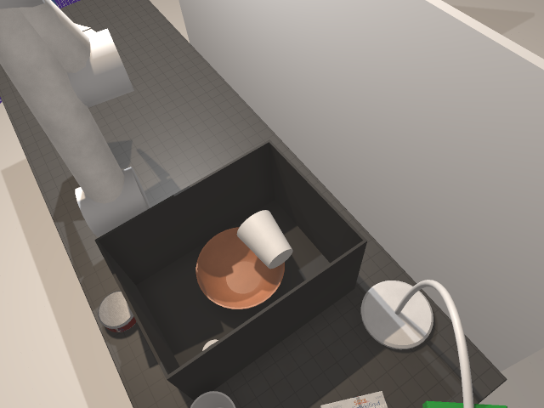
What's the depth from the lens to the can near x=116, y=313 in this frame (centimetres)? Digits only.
90
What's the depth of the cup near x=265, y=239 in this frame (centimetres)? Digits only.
85
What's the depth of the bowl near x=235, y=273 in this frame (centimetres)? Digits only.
96
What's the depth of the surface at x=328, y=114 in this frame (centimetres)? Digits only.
127
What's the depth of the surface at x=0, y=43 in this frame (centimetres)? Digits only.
57
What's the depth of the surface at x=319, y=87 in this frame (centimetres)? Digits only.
123
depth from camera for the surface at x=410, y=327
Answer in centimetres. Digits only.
86
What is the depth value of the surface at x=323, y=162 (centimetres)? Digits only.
147
